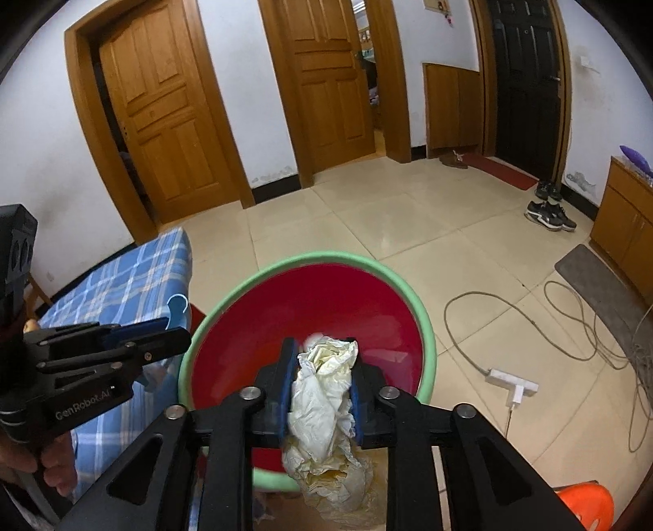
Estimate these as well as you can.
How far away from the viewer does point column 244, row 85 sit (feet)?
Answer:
approximately 3.8 ft
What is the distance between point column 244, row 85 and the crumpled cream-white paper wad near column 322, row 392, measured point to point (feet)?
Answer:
approximately 5.5 ft
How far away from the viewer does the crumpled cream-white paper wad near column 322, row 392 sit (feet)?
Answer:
approximately 0.3 ft
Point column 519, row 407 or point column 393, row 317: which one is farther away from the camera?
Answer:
point column 519, row 407
